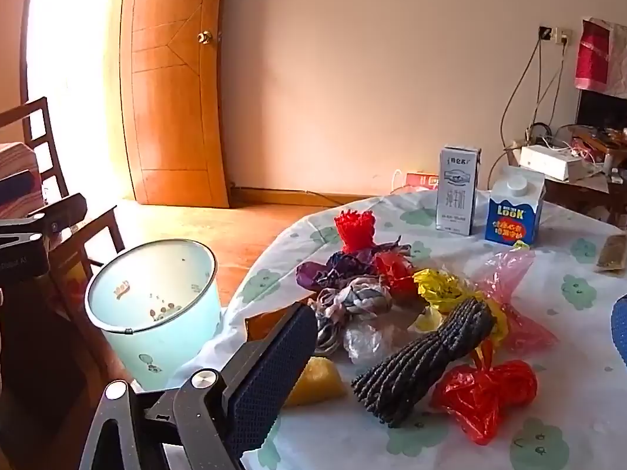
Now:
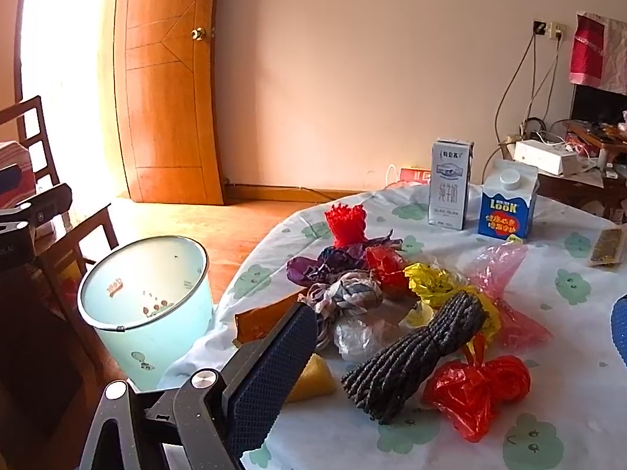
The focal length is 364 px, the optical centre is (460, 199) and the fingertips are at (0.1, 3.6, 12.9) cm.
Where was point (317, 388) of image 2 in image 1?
[326, 391]
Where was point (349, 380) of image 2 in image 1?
[359, 384]
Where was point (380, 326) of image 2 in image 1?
[390, 331]
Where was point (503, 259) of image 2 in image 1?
[510, 265]
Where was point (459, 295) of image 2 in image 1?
[468, 300]
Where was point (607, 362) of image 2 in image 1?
[612, 367]
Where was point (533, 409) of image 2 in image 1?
[540, 413]
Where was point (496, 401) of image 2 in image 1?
[504, 405]
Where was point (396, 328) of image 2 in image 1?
[406, 332]
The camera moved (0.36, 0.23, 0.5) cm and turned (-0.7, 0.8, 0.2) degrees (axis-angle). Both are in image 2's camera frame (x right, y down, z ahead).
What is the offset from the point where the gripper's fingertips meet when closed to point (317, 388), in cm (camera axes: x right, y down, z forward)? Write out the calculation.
Match in image 1: (326, 391)
Lens distortion: too large to triangulate
Estimated depth ≈ 24.1 cm
Right of the camera ≈ -11.2 cm
Down from the camera ≈ 14.8 cm
Offset = (right, down, depth) − fingertips = (-11.2, 14.8, 24.1) − (0.1, 3.6, 12.9) = (-11.3, 11.2, 11.2) cm
Between the fingers? no
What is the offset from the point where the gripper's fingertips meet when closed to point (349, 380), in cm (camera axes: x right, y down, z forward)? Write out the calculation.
Match in image 1: (359, 384)
Lens distortion: too large to triangulate
Estimated depth ≈ 23.7 cm
Right of the camera ≈ -8.2 cm
Down from the camera ≈ 13.5 cm
Offset = (right, down, depth) − fingertips = (-8.2, 13.5, 23.7) − (0.1, 3.6, 12.9) = (-8.3, 9.9, 10.8) cm
Between the fingers? no
